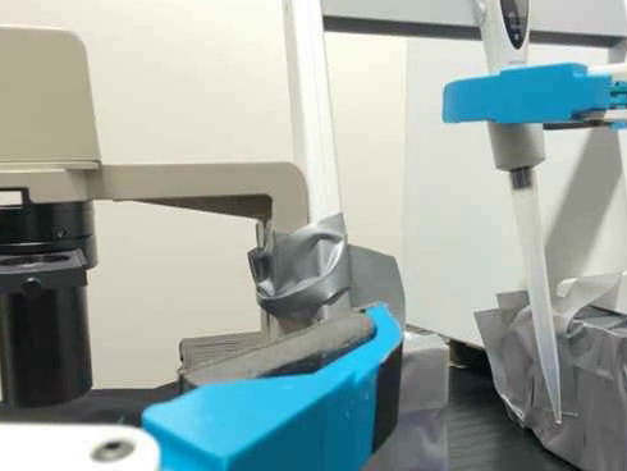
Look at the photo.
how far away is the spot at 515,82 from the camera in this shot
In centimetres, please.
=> 32 cm.
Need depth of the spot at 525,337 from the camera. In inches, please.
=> 20 in.
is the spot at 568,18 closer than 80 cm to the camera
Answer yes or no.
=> Yes.
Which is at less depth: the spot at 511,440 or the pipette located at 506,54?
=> The pipette located at 506,54.
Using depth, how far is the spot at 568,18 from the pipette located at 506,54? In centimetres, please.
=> 11 cm.
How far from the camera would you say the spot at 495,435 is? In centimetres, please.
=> 50 cm.
